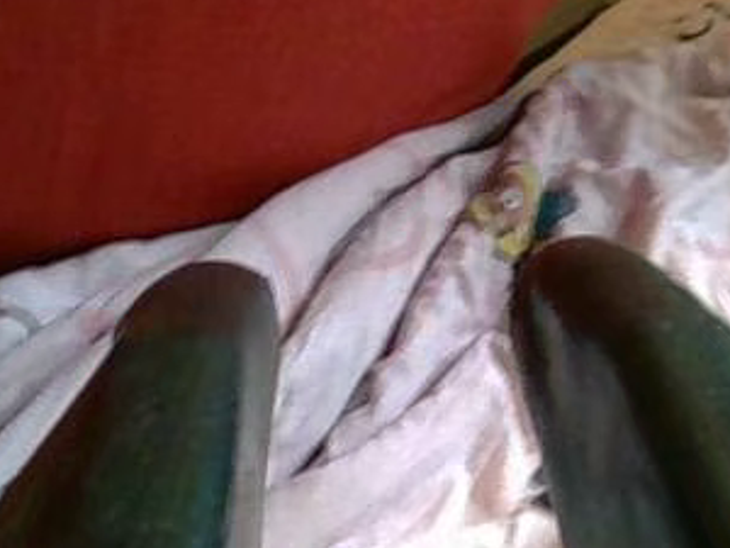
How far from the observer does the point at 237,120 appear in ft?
1.651

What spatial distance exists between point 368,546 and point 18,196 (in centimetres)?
22.2

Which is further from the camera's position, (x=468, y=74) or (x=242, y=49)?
(x=468, y=74)

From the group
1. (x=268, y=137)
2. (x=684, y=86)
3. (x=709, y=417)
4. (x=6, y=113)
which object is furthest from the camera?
(x=684, y=86)

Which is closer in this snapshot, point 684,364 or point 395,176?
point 684,364

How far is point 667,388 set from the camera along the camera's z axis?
68 millimetres

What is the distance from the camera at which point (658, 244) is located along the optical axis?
23.48 inches

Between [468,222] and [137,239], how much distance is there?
0.201 metres

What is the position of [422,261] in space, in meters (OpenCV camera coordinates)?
(0.032, -0.007, 0.568)

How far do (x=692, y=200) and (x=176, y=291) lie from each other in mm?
603

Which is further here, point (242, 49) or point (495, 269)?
point (495, 269)

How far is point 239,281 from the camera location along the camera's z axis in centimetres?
9.0

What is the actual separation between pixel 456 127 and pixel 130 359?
0.629m

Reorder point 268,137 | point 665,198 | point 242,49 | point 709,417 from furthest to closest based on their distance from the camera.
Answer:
point 665,198 > point 268,137 > point 242,49 > point 709,417

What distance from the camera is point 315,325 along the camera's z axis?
1.649 ft

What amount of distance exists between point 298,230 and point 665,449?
1.584 ft

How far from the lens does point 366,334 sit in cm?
51.5

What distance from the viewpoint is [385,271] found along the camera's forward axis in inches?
21.58

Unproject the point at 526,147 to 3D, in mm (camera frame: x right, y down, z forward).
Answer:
(108, -85, 663)

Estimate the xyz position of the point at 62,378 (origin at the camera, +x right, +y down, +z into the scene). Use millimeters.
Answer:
(-134, 46, 430)

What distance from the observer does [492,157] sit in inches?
26.17

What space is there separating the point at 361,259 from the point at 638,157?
0.238m

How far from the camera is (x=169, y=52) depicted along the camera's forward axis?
0.425 m
